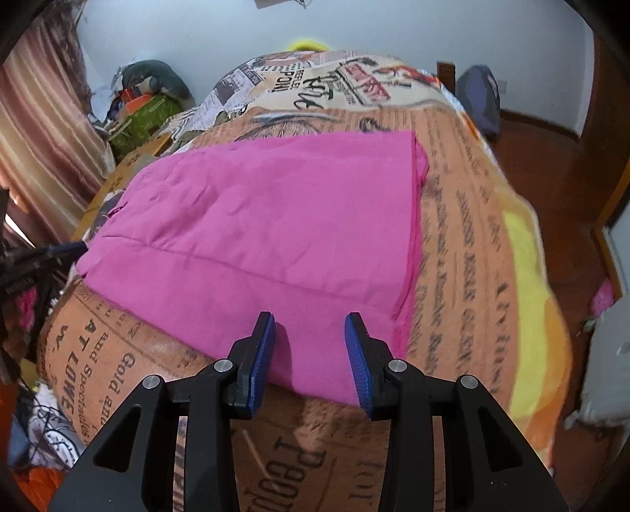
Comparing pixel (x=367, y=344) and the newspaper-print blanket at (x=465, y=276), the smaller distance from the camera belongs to pixel (x=367, y=344).
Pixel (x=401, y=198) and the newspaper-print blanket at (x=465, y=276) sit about 8.3cm from each other.
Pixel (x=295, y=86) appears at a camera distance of 50.0cm.
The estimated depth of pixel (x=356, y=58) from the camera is 46.3cm.
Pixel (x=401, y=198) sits 18.9cm from the camera.
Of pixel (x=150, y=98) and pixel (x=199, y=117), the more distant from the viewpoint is pixel (x=150, y=98).
